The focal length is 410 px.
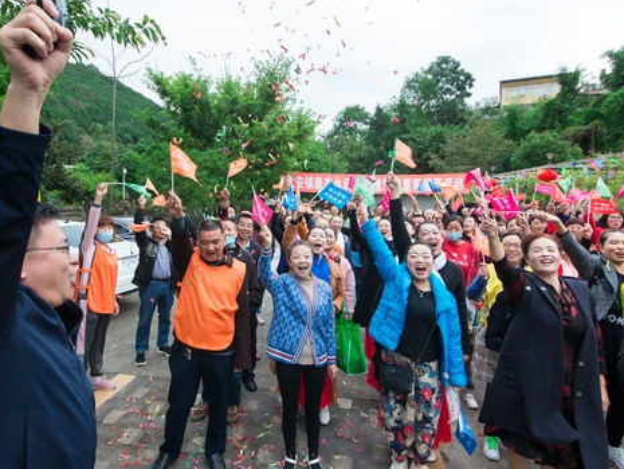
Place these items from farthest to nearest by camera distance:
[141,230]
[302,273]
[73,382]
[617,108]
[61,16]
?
1. [617,108]
2. [141,230]
3. [302,273]
4. [73,382]
5. [61,16]

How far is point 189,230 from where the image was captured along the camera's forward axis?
11.4 ft

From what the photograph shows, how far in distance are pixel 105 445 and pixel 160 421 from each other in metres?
0.50

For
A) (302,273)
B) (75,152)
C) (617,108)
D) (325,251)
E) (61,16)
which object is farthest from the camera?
(617,108)

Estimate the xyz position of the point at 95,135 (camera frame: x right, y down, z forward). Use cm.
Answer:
(-2295, -1054, 4720)

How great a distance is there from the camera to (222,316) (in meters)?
3.19

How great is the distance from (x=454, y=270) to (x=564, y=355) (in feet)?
3.69

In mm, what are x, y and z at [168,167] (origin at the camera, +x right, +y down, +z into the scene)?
(-4610, -2153, 14028)

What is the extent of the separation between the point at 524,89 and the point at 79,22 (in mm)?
58797

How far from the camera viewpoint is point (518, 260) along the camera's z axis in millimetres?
3743

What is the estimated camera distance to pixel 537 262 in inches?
105

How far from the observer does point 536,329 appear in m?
2.53

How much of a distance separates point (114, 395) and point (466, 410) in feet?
12.2

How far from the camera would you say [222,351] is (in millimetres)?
3177

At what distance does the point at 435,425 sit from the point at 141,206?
4.06 m

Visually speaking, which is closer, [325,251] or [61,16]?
[61,16]

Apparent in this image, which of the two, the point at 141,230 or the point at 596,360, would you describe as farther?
the point at 141,230

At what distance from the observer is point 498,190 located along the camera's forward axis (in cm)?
772

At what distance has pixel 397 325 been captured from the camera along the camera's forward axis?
9.66ft

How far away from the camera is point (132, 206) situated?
19.7m

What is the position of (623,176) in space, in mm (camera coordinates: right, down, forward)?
(9299, -1725, 11462)

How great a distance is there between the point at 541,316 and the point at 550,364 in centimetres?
31

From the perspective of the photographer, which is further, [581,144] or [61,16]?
[581,144]
